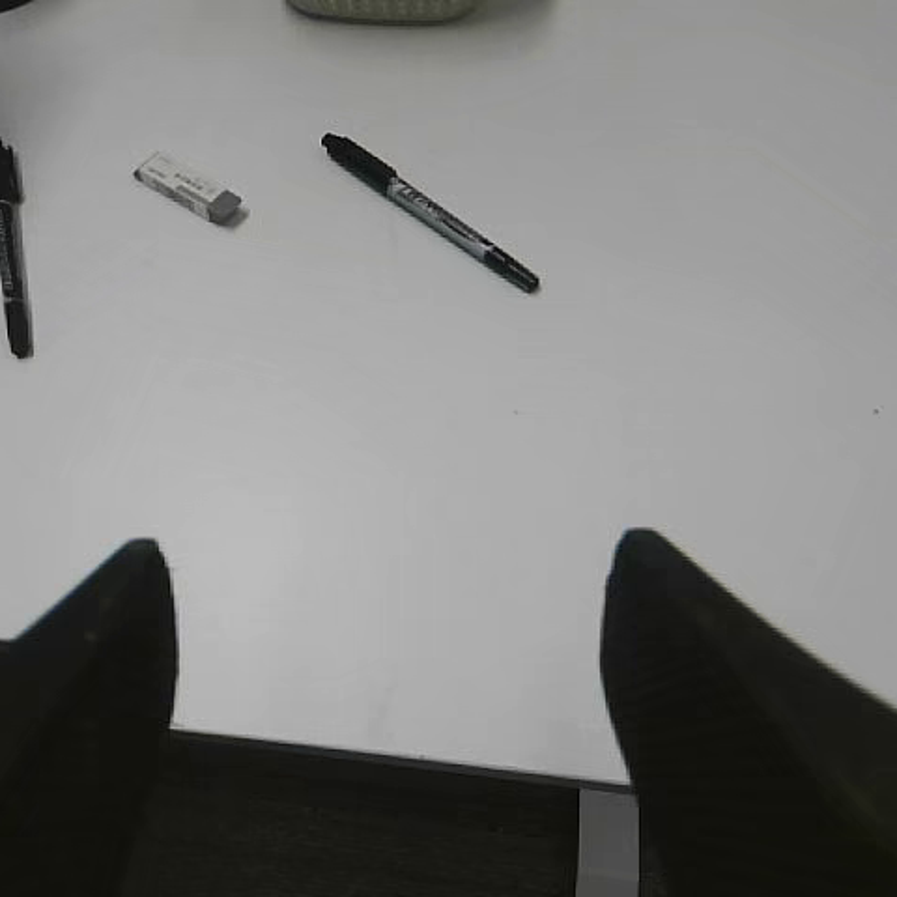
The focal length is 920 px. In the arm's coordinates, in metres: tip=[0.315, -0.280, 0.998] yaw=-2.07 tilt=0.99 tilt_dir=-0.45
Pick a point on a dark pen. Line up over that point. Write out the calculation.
Dark pen: at (6, 195)
Going straight down, the gripper lands at: (432, 840)
Gap right in the image ≈ -0.197 m
Gap up in the image ≈ 0.293 m
Image right, in the arm's axes = (cos(yaw), sin(yaw)) = (cos(-2.07), sin(-2.07)) = (-0.479, -0.878)
Image up, in the arm's axes = (-sin(yaw), cos(yaw)) = (0.878, -0.479)
Move = gap right × image right + gap up × image up = -0.197 × (-0.479, -0.878) + 0.293 × (0.878, -0.479) = (0.352, 0.033) m
Target = tip + move = (0.315, -0.280) + (0.352, 0.033) = (0.667, -0.247) m
Distance to move = √(0.352² + 0.033²) = 0.354 m
Lined up before the move (within 0.02 m)? 0.354 ≥ 0.02, so no
